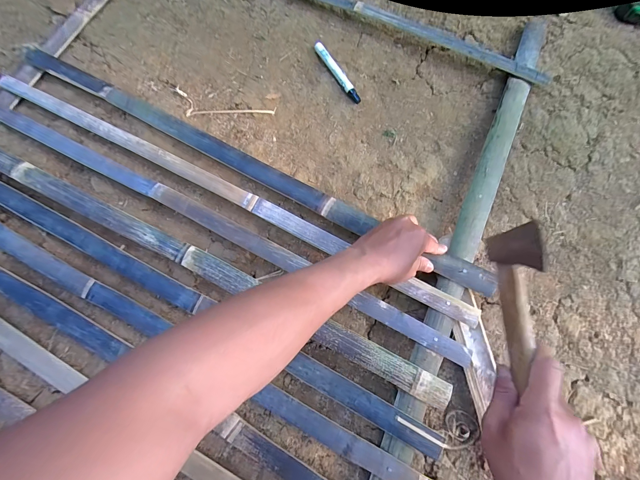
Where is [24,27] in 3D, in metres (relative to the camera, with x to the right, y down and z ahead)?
(-0.606, -0.436, 0.617)

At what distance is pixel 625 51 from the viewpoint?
0.58 meters

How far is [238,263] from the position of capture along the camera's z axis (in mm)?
462

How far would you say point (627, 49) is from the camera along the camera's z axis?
1.907 ft

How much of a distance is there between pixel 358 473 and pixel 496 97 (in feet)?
2.12

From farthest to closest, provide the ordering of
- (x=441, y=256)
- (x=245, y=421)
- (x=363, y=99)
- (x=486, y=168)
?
(x=363, y=99) → (x=486, y=168) → (x=441, y=256) → (x=245, y=421)

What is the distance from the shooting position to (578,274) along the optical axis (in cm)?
46.4

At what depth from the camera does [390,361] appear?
40.1cm

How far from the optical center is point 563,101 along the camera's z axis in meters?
0.54

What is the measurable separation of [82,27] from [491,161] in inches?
31.83

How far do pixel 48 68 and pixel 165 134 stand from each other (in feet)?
0.86

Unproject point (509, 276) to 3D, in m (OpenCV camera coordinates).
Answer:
(0.198, 0.039, 0.315)

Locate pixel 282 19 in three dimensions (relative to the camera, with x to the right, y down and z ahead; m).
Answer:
(-0.075, -0.441, 0.603)

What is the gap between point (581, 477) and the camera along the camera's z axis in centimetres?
24.5

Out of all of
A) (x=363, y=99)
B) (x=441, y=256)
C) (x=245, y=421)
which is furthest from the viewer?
(x=363, y=99)

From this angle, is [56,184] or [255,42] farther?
[255,42]

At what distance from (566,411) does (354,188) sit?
375mm

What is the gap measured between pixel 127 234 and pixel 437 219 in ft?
1.59

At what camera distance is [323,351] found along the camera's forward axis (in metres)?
0.44

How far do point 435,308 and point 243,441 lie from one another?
306 millimetres

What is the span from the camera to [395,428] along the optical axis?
1.235ft

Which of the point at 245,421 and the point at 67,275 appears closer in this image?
the point at 245,421

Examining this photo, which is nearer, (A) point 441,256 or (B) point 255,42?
(A) point 441,256
